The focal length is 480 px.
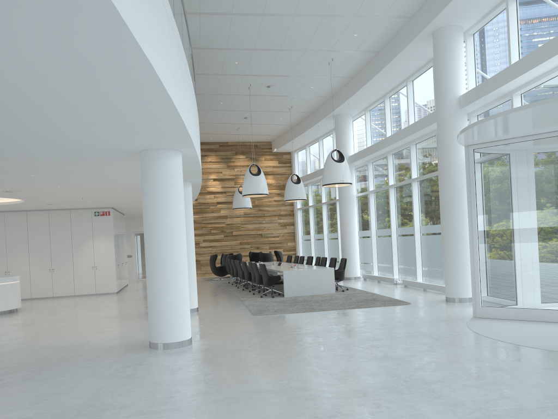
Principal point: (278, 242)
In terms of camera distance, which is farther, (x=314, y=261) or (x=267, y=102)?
(x=314, y=261)

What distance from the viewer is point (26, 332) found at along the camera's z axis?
9.78 m

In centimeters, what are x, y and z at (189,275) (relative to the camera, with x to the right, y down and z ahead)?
(-208, 75, 1131)

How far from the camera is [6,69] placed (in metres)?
3.96

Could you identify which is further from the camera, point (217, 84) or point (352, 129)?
point (352, 129)

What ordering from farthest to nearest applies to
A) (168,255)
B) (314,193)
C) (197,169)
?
(314,193), (197,169), (168,255)

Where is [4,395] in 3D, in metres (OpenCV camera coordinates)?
(-3.12, 1.72, 5.48)

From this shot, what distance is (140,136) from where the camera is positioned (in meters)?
6.59

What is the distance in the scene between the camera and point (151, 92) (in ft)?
15.6

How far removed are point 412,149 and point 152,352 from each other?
32.9 ft

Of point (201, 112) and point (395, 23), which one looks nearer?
point (395, 23)

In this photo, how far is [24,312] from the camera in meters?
13.2

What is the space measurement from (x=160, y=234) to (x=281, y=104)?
1204 centimetres

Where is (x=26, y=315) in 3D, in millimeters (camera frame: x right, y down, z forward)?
(-6504, 1871, 12470)

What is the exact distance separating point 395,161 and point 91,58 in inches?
508

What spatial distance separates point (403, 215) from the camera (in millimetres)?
15229

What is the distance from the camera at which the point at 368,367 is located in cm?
582

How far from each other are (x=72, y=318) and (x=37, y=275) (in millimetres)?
6383

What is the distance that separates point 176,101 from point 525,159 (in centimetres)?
602

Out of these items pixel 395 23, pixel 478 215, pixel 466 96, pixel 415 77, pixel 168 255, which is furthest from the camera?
pixel 415 77

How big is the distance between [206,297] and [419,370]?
984 cm

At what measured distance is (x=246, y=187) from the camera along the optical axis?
15.5 metres

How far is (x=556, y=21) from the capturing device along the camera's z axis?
8.42m
